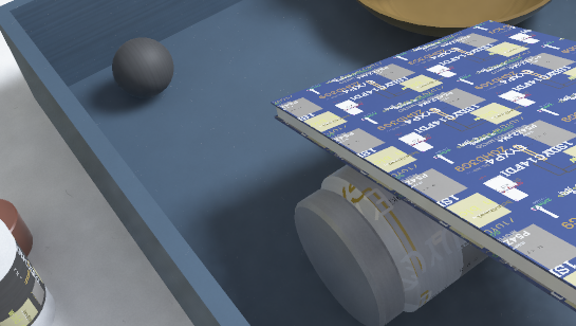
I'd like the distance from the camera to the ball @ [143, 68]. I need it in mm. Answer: around 479 millimetres
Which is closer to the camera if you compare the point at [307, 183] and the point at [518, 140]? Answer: the point at [518, 140]
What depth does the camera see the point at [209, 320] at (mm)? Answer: around 324 millimetres
